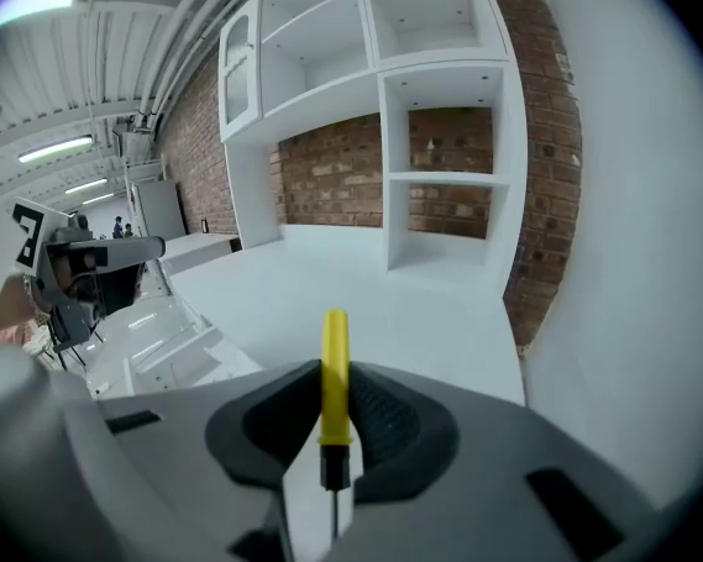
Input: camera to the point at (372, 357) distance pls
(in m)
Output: ~0.271 m
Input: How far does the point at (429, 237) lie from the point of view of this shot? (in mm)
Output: ~610 mm
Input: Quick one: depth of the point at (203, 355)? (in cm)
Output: ~35.4 cm
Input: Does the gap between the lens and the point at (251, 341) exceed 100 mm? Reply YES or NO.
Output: YES
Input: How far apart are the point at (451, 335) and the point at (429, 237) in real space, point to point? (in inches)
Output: ~16.0 in
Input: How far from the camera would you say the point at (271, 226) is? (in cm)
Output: ~92.3 cm
